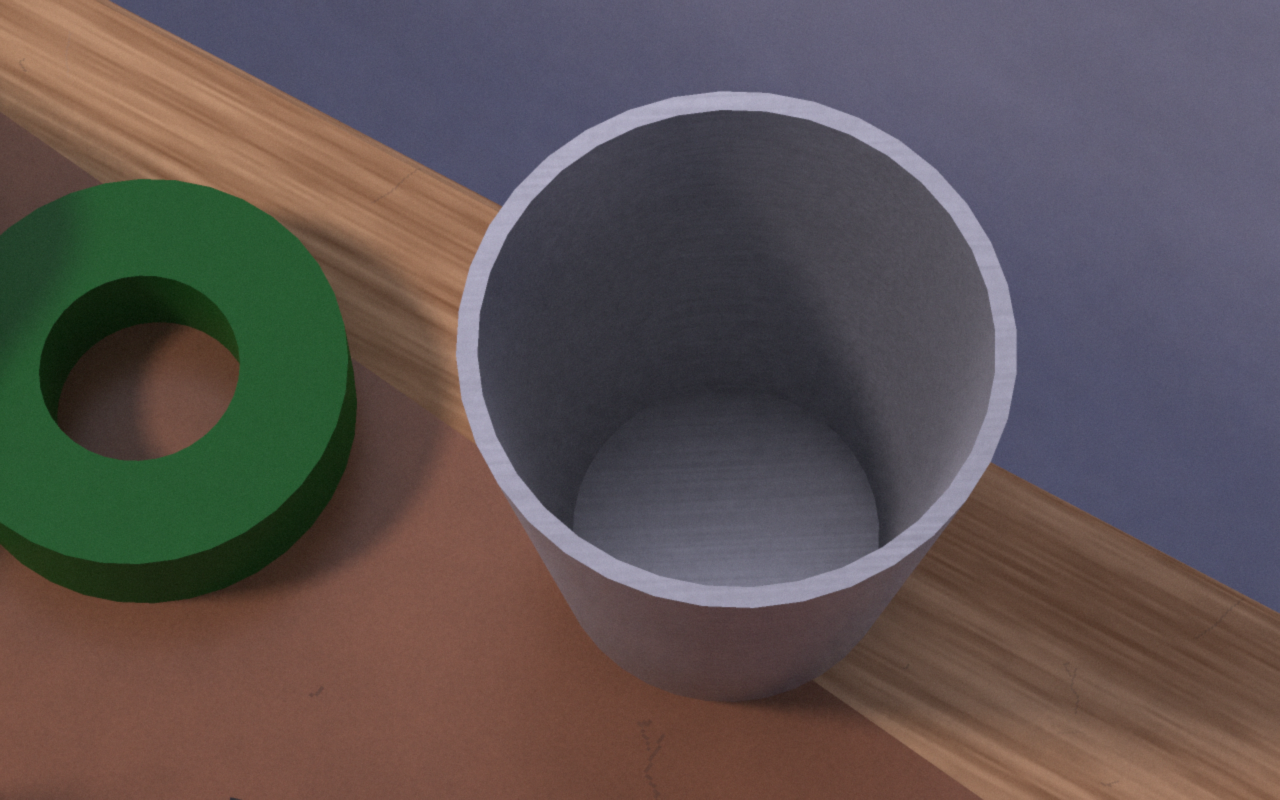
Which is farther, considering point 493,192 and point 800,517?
point 493,192

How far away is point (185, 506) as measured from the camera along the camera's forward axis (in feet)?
1.843

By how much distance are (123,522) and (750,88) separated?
0.563m

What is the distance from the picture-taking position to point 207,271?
577 millimetres

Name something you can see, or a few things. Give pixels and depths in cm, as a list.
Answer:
- cup (734, 380): 58.3 cm

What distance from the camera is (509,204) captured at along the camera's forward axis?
0.512m

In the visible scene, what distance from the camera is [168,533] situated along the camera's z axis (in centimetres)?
56.0

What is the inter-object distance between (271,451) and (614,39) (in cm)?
57.2

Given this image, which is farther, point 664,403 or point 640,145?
point 664,403

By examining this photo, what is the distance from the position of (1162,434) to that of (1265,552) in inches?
2.66

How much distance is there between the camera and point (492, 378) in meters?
0.514

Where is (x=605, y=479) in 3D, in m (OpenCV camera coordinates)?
(-0.006, 0.013, 0.579)

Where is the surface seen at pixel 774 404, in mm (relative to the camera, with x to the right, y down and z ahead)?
(22, 1, 584)

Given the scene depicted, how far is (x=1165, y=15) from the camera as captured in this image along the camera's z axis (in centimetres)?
93.2

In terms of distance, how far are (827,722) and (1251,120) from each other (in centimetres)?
42.8

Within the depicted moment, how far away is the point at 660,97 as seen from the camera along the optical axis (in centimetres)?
114.1

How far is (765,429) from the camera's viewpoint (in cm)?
58.2

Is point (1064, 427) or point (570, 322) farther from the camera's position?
point (1064, 427)
